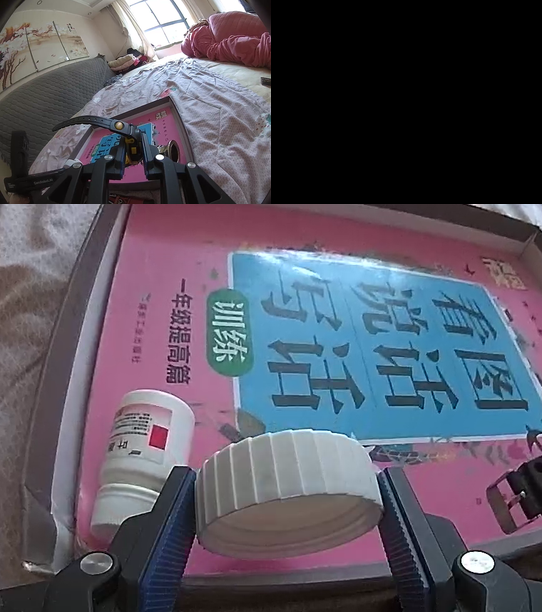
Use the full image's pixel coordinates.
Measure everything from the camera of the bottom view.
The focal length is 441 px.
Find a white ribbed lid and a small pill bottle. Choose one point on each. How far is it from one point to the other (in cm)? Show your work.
White ribbed lid: pixel (288, 488), depth ≈ 9.1 cm
Small pill bottle: pixel (142, 452), depth ≈ 12.1 cm
Gap across the image ≈ 4.3 cm
Depth gap = 12.1 − 9.1 = 3.0 cm
Total distance = √(gap across the image² + depth gap²) = √(4.3² + 3.0²) = 5.2 cm
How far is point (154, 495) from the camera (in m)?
0.114
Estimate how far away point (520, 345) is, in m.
0.241
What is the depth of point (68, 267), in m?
0.190
